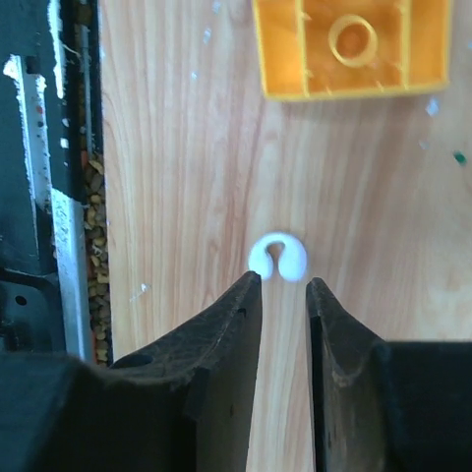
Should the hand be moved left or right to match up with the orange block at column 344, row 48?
Right!

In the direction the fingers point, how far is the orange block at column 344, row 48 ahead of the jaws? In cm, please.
Approximately 4 cm.

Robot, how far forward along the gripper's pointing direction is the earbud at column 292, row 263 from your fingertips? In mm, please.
About 37 mm along the axis.

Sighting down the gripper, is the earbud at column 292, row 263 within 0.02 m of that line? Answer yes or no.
no

